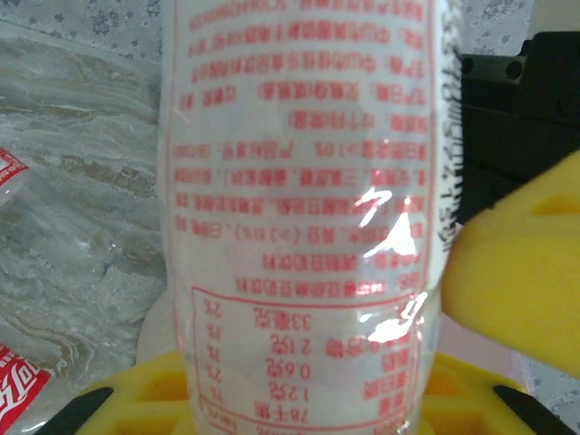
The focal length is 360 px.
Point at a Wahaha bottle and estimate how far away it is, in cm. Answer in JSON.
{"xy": [39, 222], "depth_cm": 36.7}
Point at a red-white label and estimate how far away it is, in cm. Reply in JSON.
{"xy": [23, 380], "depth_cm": 25.1}
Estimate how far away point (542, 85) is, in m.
0.11
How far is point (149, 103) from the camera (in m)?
0.57
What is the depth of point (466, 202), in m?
0.14
